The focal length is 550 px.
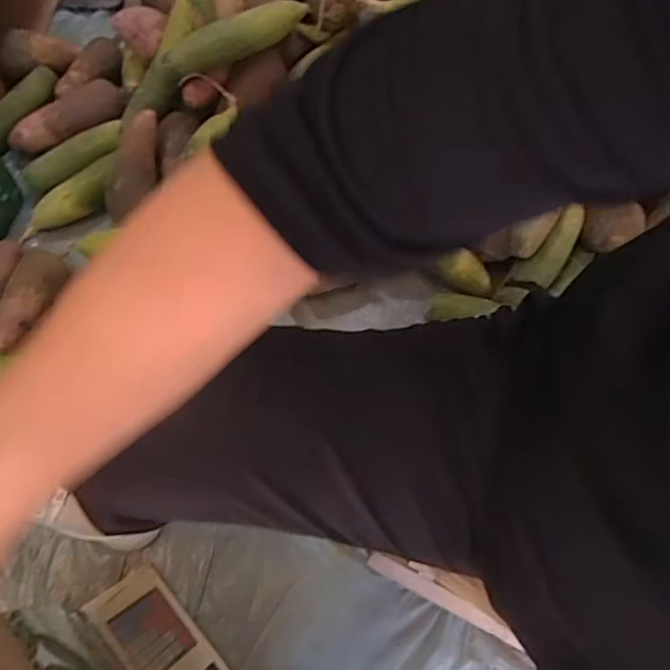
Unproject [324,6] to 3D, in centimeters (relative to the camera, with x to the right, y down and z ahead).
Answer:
(-1.9, -46.4, 82.3)

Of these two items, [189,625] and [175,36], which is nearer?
[189,625]

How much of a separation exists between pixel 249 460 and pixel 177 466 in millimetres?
37

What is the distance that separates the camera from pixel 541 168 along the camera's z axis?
18.4 cm

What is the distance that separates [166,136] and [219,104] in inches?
3.61

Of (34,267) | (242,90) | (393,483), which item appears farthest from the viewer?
(242,90)

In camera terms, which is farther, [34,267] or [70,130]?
[70,130]

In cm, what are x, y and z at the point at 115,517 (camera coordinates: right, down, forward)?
(-12.5, 10.4, 29.8)

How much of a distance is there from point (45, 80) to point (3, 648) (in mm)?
841

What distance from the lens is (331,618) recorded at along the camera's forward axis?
0.64 m

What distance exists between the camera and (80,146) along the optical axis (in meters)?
0.80

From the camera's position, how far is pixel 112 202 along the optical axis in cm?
78.6

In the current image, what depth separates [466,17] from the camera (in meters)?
0.19

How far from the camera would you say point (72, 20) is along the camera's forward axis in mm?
987

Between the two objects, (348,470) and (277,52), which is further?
(277,52)

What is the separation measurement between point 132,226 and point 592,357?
216 mm

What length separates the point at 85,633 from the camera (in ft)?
1.67

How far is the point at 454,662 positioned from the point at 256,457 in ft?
1.63

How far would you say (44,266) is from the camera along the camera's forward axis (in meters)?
0.69

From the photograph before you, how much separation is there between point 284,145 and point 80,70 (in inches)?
33.60

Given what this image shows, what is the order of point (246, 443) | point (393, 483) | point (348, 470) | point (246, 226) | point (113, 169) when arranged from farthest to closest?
point (113, 169) > point (393, 483) > point (348, 470) > point (246, 443) > point (246, 226)

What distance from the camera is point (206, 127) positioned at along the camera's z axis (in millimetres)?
794

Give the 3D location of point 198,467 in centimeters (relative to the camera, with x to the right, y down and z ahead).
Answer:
(-7.1, 6.9, 27.7)
